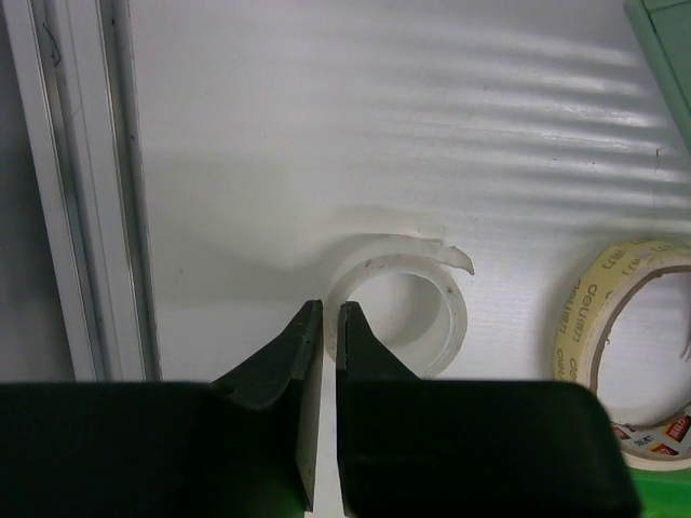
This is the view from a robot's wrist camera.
what is distance of the surface at (44,167) to the camera
Options: 2.1 cm | 4.0 cm | 7.6 cm | 14.4 cm
Answer: 14.4 cm
how far away is the surface at (327,22) from the camera in this shot
Options: 22.5 cm | 12.8 cm
Answer: 12.8 cm
depth check: the surface at (526,270) vs the surface at (43,407), which is farther
Options: the surface at (526,270) | the surface at (43,407)
Answer: the surface at (526,270)
From this vantage point, how far off is the surface at (384,152)?
Options: 9.2 cm | 5.9 cm | 14.2 cm
Answer: 14.2 cm
need distance the surface at (44,167) to the surface at (384,152)
Options: 24.6 cm | 51.7 cm | 11.7 cm
Answer: 11.7 cm
Give me the depth of the surface at (482,148).
Options: 60.5 cm | 14.3 cm | 29.4 cm
Answer: 14.3 cm
